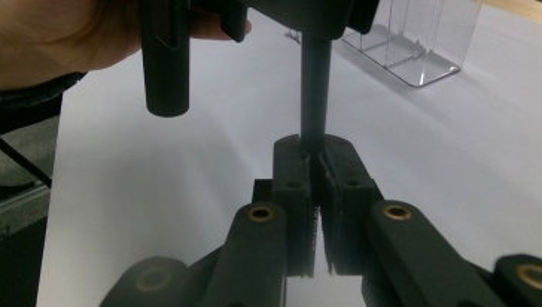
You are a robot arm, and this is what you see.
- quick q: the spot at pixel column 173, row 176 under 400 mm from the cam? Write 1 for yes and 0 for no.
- 1
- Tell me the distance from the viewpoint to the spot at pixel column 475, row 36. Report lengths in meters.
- 0.327 m.
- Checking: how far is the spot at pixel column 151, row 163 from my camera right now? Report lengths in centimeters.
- 27.0 cm.
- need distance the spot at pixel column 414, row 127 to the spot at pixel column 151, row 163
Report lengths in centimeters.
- 21.5 cm.
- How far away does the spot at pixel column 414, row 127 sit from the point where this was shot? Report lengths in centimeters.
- 25.1 cm.
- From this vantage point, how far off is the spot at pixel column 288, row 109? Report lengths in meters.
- 0.292 m.
